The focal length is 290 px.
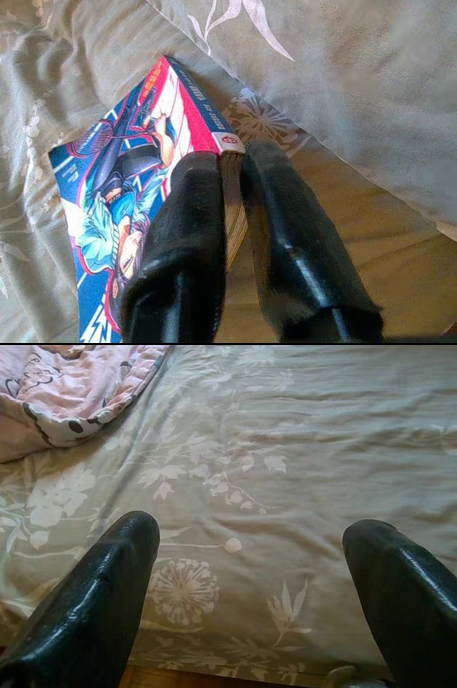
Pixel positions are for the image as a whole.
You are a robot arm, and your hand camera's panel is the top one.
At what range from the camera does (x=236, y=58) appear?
19.0cm

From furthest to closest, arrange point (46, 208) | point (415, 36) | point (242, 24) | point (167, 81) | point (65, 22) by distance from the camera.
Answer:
1. point (65, 22)
2. point (46, 208)
3. point (167, 81)
4. point (242, 24)
5. point (415, 36)

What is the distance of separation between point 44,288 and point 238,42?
25.5cm

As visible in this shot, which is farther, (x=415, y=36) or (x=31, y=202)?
(x=31, y=202)

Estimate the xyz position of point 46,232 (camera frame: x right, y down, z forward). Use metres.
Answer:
(-0.164, 0.058, 0.264)

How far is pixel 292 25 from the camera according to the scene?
0.467ft

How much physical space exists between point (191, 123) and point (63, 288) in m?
0.193

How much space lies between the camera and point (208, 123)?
0.448ft

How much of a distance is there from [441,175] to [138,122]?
0.199 metres

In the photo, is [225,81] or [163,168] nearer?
[163,168]

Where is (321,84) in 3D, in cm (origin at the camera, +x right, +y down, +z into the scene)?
(4.9, -4.3, 14.4)

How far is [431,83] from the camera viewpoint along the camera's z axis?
0.109 m

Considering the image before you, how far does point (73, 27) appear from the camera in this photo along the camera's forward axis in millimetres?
344

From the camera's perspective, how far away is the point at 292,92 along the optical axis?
0.540ft

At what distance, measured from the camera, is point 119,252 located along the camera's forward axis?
0.182 meters

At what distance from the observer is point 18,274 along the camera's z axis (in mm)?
260

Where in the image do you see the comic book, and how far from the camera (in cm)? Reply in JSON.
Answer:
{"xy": [122, 193], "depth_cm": 20.3}

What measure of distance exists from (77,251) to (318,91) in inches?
8.20
